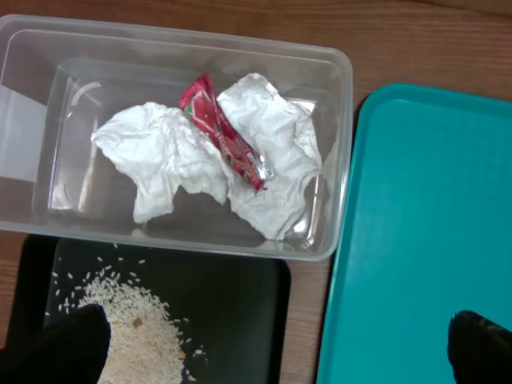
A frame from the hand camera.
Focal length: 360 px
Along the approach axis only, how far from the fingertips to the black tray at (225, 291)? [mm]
237 mm
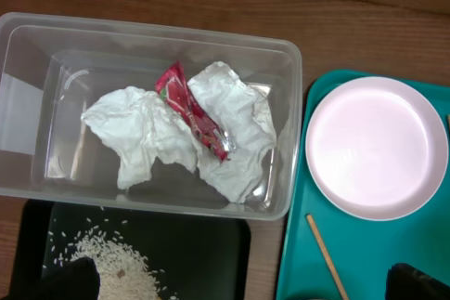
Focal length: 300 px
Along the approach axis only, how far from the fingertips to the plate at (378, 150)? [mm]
307 mm
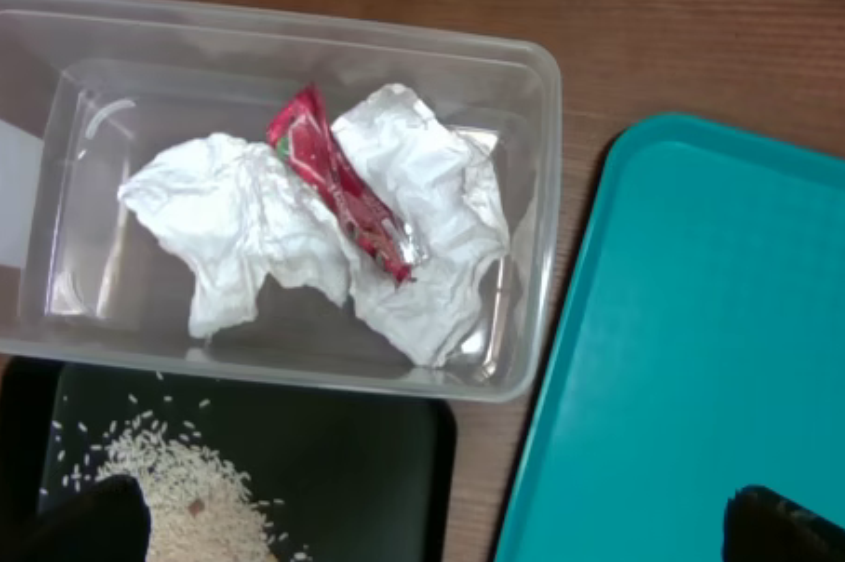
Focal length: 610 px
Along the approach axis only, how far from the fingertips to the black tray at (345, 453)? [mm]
237 mm
